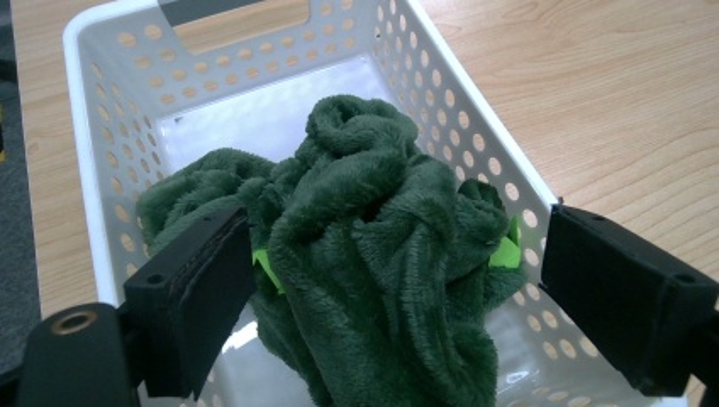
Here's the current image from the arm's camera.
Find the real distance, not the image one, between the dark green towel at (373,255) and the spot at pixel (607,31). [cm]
I'd say 29.8 cm.
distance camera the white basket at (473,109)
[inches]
6.6 in or so.
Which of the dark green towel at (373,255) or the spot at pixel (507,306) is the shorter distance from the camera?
The dark green towel at (373,255), it seems.
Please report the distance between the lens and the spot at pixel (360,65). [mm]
The depth is 262 mm.
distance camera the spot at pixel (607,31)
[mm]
The spot at pixel (607,31) sits about 287 mm away.
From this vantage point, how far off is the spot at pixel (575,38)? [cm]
Depth: 28.4 cm.
